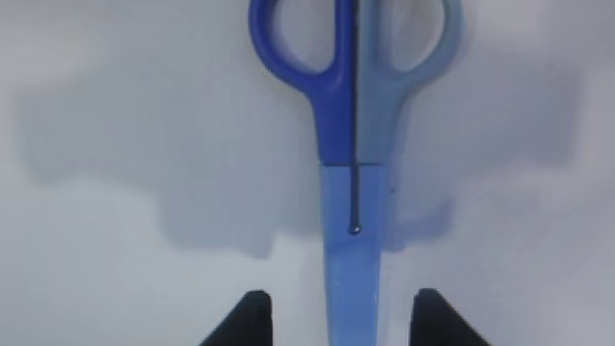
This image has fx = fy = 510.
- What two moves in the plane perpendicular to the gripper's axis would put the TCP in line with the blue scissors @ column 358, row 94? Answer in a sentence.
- To center the blue scissors @ column 358, row 94 on the tool axis, the gripper moves 0.2 inches right and 1.9 inches up.
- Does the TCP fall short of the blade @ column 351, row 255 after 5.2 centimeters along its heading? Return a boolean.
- false
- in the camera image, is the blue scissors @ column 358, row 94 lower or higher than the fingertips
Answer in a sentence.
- The blue scissors @ column 358, row 94 is higher in the camera image.
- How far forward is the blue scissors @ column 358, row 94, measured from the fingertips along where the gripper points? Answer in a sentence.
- The gripper's remaining advance to be level with the blue scissors @ column 358, row 94 is 1.4 inches.
